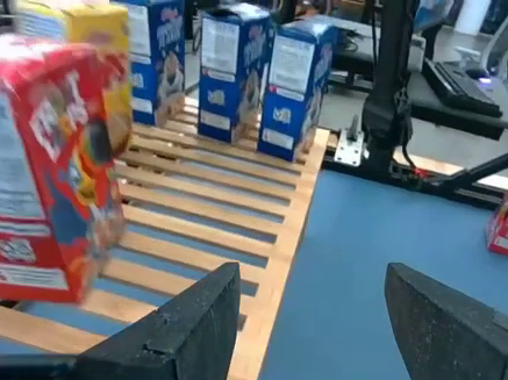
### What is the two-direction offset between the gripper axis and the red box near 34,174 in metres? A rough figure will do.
Approximately 0.11 m left and 0.02 m up.

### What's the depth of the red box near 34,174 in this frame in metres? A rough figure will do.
I'd estimate 0.15 m.

